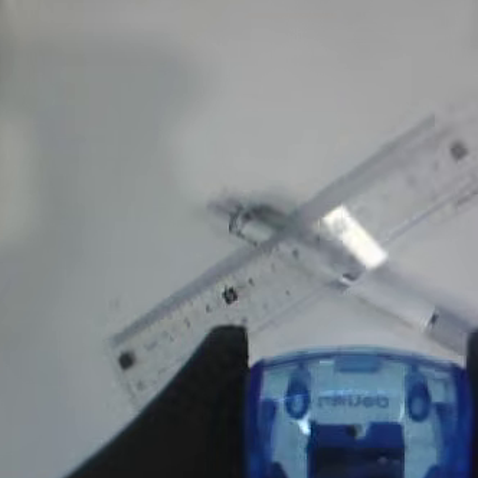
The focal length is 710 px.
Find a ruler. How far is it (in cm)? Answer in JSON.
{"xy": [421, 180], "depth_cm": 26.4}
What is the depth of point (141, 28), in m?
0.289
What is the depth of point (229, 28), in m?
0.283
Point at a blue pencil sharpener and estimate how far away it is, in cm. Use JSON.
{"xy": [357, 439], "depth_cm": 10.5}
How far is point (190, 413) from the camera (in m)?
0.089
